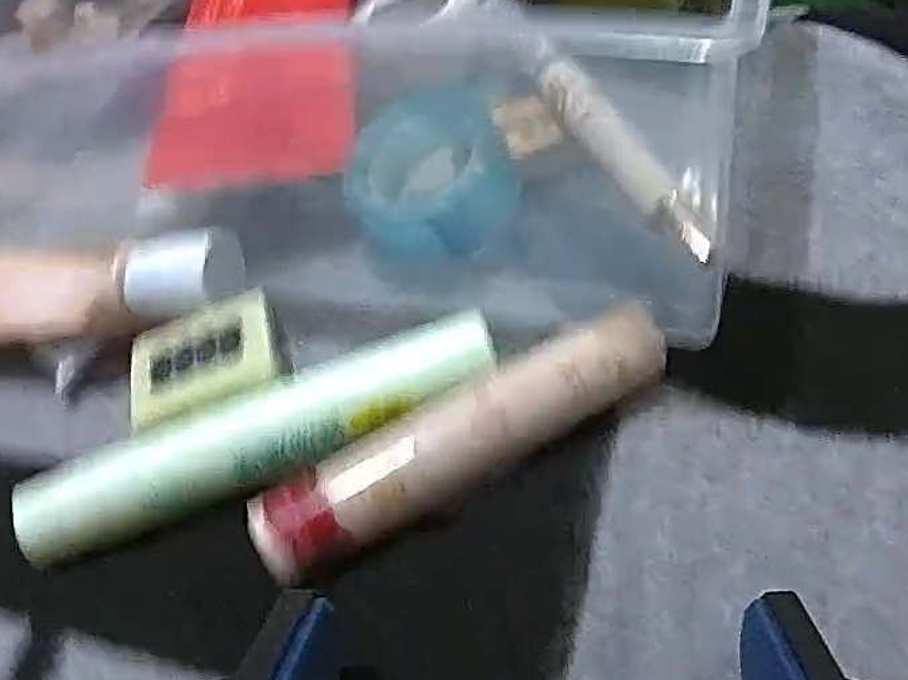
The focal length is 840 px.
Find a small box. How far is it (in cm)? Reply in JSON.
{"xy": [209, 351], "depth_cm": 16.6}
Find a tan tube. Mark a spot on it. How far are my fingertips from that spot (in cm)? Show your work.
Where the fingertips would meet: at (537, 635), depth ≈ 12.9 cm
Tan tube: at (468, 439), depth ≈ 14.9 cm
Ahead = object depth - fingertip depth = 14.9 - 12.9 = 2.0 cm
Right of the fingertips ≈ -1.2 cm
Down from the fingertips ≈ -3.0 cm
Straight-line distance = sqrt(ahead^2 + right^2 + down^2) = sqrt(2.0^2 + (-1.2)^2 + (-3.0)^2) = 3.8 cm
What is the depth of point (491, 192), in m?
0.150
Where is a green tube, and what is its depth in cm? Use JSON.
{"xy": [252, 439], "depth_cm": 15.2}
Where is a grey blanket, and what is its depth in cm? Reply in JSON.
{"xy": [888, 387], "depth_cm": 15.7}
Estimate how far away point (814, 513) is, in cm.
14.4
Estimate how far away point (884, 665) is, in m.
0.124
